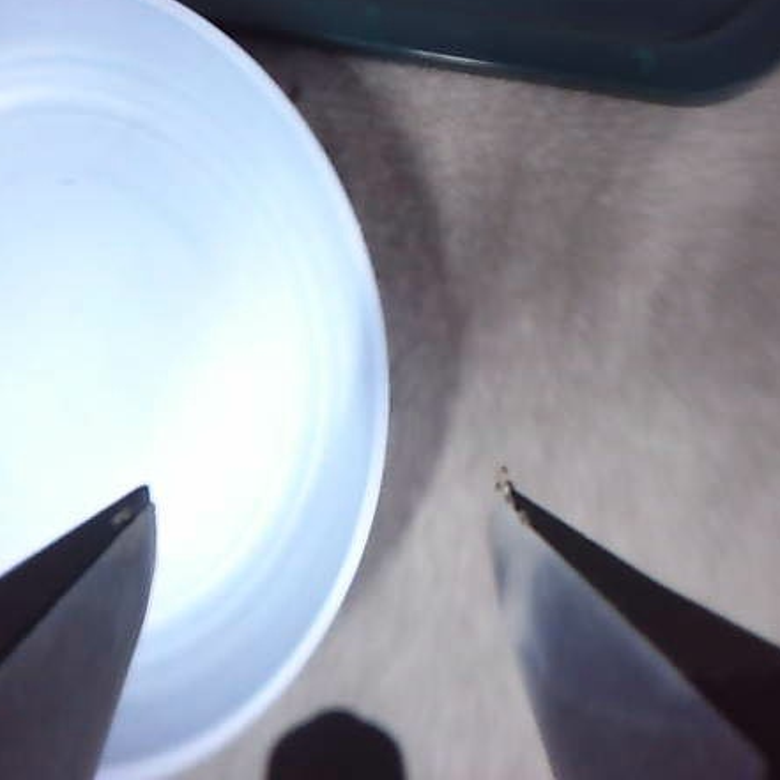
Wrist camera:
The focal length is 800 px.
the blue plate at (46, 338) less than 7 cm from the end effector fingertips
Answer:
No.
